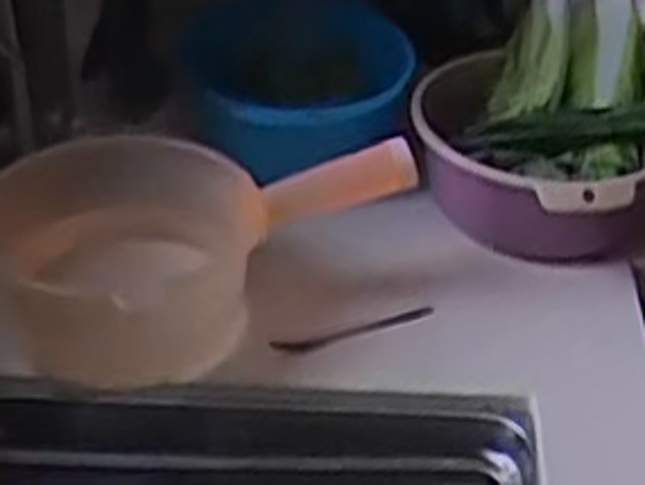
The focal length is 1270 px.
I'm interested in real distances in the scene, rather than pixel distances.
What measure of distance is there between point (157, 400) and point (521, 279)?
0.28 m

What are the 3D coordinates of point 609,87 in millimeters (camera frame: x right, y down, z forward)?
(232, -125, 1015)

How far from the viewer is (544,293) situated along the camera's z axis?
3.151 ft

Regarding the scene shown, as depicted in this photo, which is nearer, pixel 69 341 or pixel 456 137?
pixel 69 341

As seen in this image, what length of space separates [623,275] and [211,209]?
1.048 ft

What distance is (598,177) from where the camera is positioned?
94.3 cm

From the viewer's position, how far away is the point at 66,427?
3.001 feet

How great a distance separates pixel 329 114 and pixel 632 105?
24.0cm

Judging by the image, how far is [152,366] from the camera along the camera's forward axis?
2.859ft

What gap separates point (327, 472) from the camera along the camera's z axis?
2.851ft

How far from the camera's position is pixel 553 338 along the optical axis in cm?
95.5

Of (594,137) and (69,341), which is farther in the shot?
(594,137)

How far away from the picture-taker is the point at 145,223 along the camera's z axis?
3.116 feet

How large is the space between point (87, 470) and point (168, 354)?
100 millimetres

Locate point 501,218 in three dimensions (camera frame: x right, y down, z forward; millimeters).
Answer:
(138, -18, 977)

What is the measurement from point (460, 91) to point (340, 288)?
21.5 centimetres

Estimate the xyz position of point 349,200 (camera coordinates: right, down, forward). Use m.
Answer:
(0.020, -0.030, 0.924)

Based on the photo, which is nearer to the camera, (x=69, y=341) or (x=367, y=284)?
(x=69, y=341)

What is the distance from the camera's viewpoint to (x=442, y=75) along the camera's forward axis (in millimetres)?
1041

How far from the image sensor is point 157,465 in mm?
873

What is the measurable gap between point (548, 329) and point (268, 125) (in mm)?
272
